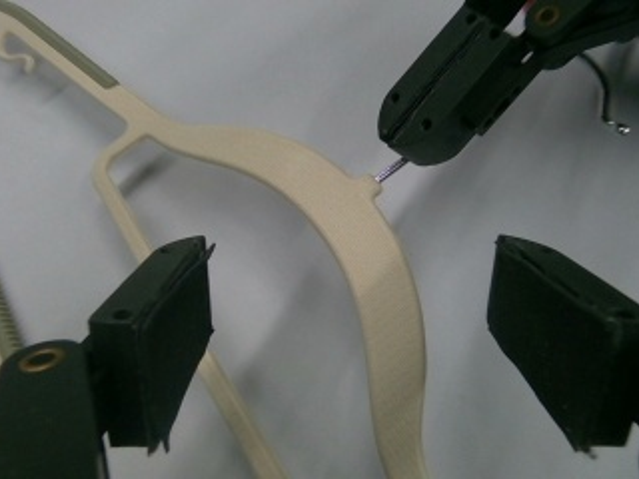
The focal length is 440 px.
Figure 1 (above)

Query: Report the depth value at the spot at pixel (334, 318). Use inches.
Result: approximately 5.9in
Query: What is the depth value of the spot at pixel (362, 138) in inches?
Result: approximately 7.6in
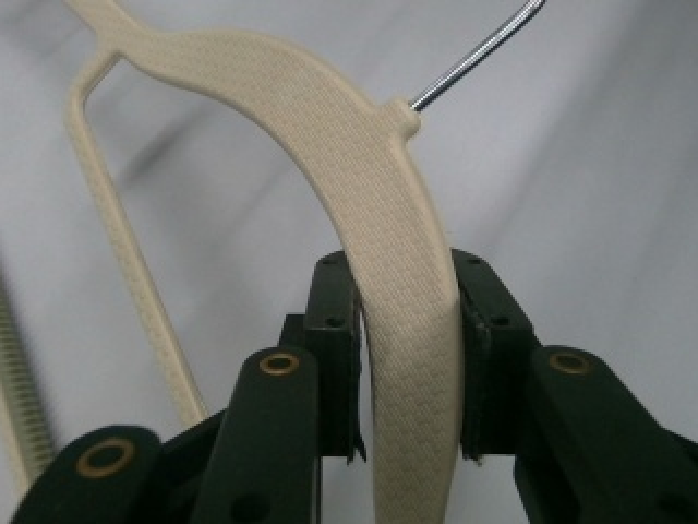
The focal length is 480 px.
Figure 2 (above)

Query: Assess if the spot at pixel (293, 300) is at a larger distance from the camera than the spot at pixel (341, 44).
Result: no
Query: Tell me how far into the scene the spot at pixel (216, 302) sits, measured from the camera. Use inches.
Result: approximately 5.5in
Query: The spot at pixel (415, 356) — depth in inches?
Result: approximately 3.1in
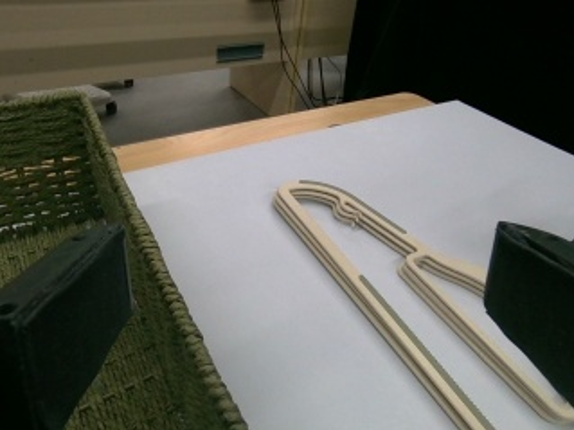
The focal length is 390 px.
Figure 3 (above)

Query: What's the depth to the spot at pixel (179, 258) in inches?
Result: approximately 13.2in
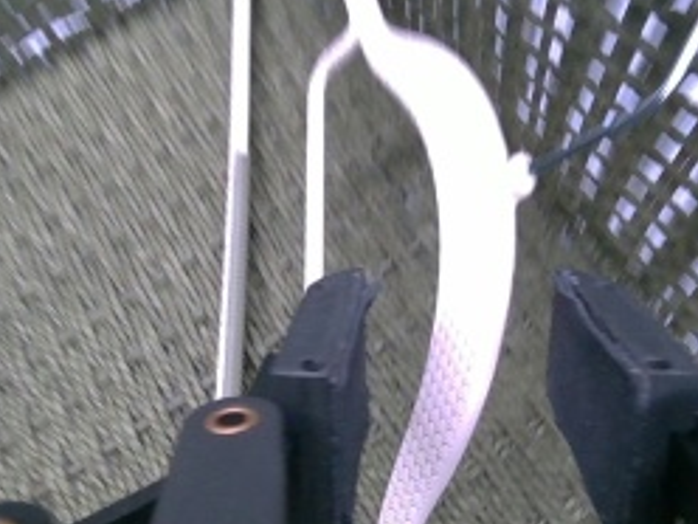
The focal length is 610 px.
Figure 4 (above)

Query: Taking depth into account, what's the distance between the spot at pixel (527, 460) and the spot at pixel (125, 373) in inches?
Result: approximately 5.6in
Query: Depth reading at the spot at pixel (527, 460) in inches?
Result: approximately 7.4in
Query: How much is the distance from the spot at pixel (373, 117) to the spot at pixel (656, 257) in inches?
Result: approximately 5.0in
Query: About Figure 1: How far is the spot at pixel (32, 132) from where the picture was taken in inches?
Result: approximately 7.1in
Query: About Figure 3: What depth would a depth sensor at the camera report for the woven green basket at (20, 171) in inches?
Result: approximately 11.9in
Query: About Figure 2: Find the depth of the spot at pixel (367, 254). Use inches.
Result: approximately 3.2in
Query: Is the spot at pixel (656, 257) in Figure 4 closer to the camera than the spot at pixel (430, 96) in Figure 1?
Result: no
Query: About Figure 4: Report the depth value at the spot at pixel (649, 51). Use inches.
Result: approximately 5.3in
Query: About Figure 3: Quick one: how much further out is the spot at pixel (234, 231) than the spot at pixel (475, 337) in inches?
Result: approximately 2.6in
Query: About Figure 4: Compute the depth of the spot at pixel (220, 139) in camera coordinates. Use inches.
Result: approximately 10.2in
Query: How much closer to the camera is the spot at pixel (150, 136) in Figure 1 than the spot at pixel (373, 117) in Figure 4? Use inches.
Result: 3.1in
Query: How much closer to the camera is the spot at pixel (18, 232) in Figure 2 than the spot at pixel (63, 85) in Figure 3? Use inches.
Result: 44.3in
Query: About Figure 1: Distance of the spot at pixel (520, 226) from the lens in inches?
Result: approximately 6.9in
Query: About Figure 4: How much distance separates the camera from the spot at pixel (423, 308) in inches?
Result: approximately 8.5in
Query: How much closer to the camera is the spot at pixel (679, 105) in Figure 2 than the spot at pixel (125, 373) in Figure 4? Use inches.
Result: 2.0in
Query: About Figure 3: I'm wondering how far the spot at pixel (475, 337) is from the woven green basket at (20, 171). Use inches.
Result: approximately 15.0in
